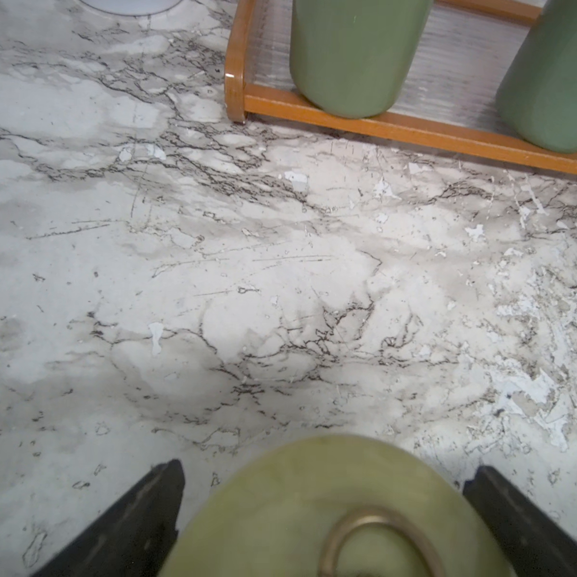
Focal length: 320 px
the sage green canister located at 352,39 ahead of fingertips along the approach axis: 13.8 cm
wrist-cam TCP alignment to the sage green canister located at 352,39: 1.6 cm right / 12.2 cm up
